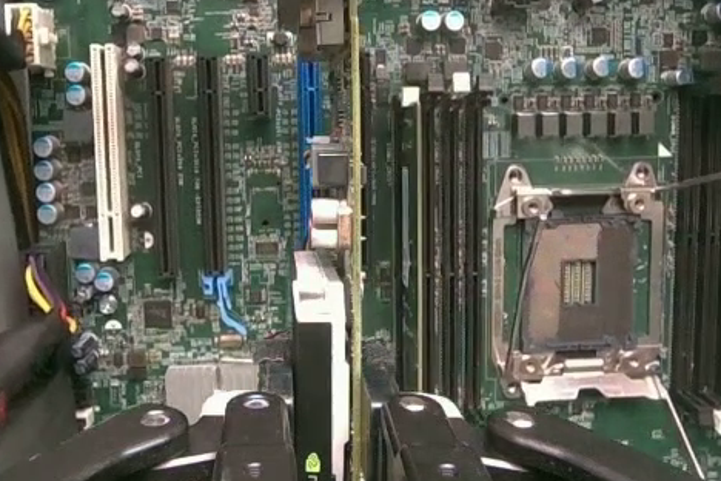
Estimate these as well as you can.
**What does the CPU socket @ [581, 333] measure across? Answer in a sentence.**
It measures about 3.0 inches.

